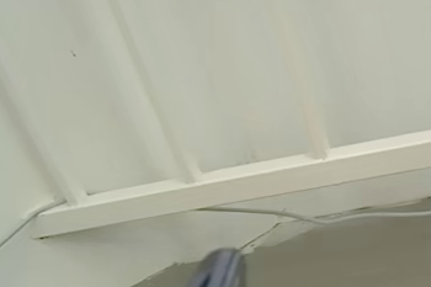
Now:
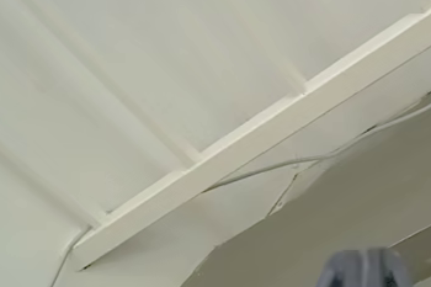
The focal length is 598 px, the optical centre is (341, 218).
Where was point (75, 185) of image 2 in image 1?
[68, 156]
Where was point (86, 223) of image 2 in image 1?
[63, 197]
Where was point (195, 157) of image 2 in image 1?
[196, 175]
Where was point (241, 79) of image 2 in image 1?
[264, 119]
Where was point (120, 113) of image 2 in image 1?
[138, 106]
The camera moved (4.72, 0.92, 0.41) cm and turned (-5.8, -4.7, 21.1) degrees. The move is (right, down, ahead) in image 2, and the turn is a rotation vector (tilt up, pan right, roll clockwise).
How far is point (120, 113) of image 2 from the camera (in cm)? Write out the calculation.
Match in image 1: (138, 106)
Lens distortion: small
With the camera's turn undone = (138, 106) rotated by (5.8, 4.7, -21.1) degrees = (150, 119)
Disparity in x = 150 - 120 = 30 px
Pixels from centre = 150 - 341 = -191 px
Depth = (focal length × move right - pixels from centre × move ahead) / disparity = (598 × 4.72 - (-191) × 0.41) / 30 = (2822.56 - (-78.31)) / 30 = 2900.87 / 30 = 96.7 cm
